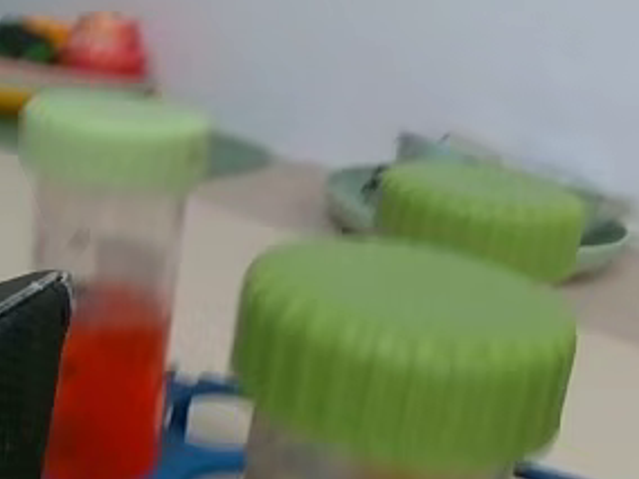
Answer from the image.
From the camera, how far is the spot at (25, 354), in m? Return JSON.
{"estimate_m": 0.084}
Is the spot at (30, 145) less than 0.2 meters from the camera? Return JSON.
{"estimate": true}
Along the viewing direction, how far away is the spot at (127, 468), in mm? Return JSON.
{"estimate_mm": 174}
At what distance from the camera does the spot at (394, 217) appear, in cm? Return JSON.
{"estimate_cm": 14.0}
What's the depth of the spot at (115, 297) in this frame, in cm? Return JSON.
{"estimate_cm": 16.4}
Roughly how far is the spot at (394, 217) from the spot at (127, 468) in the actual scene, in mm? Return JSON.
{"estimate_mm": 78}
